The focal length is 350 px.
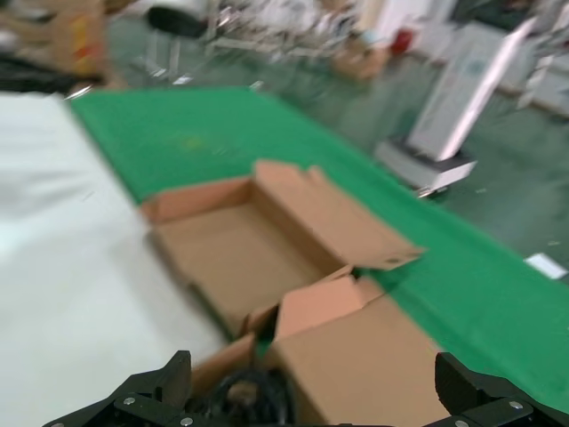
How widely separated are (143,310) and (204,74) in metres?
3.788

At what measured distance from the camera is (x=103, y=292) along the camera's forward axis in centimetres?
42.4

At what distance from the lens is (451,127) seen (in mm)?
2318

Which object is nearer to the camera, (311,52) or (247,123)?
(247,123)

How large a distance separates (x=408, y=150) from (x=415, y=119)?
6.184 ft

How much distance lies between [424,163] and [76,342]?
92.60 inches

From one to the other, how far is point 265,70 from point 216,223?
4195mm

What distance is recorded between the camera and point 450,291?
57.6 cm

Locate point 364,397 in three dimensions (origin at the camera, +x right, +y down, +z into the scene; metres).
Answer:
(0.086, 0.200, 0.381)

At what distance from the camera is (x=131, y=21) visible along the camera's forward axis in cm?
464.3

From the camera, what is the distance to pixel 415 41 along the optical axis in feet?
20.649

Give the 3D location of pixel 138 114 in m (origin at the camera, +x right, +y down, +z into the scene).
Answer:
(-0.345, -0.236, 0.807)

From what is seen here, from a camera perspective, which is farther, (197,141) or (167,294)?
(197,141)

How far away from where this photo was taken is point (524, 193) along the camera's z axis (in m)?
3.040

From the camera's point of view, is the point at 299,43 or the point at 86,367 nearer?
the point at 86,367

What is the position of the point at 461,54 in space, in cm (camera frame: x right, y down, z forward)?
(109.1, -100.0, 214.4)

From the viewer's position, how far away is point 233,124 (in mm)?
894

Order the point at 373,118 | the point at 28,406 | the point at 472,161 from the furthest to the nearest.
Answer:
the point at 373,118 > the point at 472,161 > the point at 28,406

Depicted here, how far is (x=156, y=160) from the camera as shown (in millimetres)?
673

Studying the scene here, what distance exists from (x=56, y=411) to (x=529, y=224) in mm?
3097

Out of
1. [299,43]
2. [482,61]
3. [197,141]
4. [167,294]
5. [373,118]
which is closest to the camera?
[167,294]

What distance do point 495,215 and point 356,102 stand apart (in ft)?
7.168

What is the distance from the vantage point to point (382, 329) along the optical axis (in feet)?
1.536
